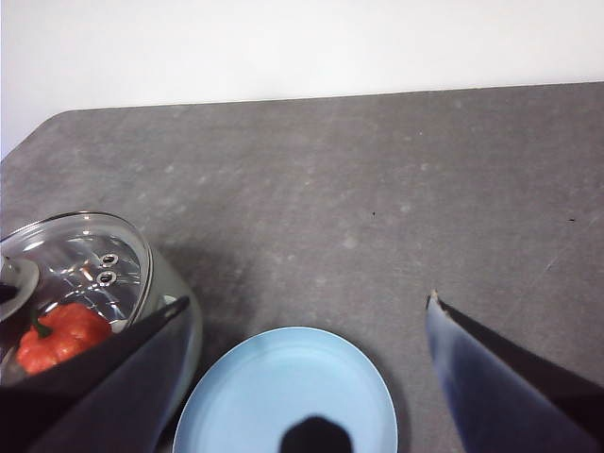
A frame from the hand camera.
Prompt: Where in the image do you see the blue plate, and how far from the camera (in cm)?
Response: (284, 387), 41.9 centimetres

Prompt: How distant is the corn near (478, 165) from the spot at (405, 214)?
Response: corn not found

